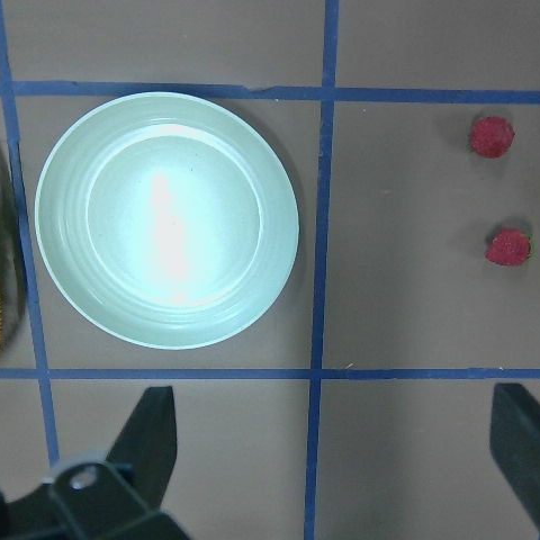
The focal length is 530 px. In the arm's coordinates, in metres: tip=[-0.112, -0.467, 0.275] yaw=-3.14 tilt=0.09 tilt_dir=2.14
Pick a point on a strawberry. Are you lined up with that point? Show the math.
Strawberry: at (509, 250)
Where the gripper would land: (300, 225)
Gap right in the image ≈ 0.162 m
Gap up in the image ≈ -0.022 m
Image right, in the arm's axes = (cos(yaw), sin(yaw)) = (cos(-3.14), sin(-3.14)) = (-1.000, -0.002)
Image up, in the arm's axes = (-sin(yaw), cos(yaw)) = (0.002, -1.000)
Move = gap right × image right + gap up × image up = 0.162 × (-1.000, -0.002) + (-0.022) × (0.002, -1.000) = (-0.162, 0.022) m
Goal = tip + move = (-0.112, -0.467) + (-0.162, 0.022) = (-0.274, -0.445) m
Distance to move = √((-0.162)² + 0.022²) = 0.163 m
Lined up (within 0.02 m)? 0.163 ≥ 0.02, so no
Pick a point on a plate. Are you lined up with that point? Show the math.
Plate: at (167, 213)
Where the gripper would land: (300, 225)
Gap right in the image ≈ -0.103 m
Gap up in the image ≈ 0.009 m
Image right, in the arm's axes = (cos(yaw), sin(yaw)) = (cos(-3.14), sin(-3.14)) = (-1.000, -0.002)
Image up, in the arm's axes = (-sin(yaw), cos(yaw)) = (0.002, -1.000)
Move = gap right × image right + gap up × image up = -0.103 × (-1.000, -0.002) + 0.009 × (0.002, -1.000) = (0.103, -0.009) m
Goal = tip + move = (-0.112, -0.467) + (0.103, -0.009) = (-0.009, -0.476) m
Distance to move = √(0.103² + (-0.009)²) = 0.103 m
Lined up (within 0.02 m)? 0.103 ≥ 0.02, so no
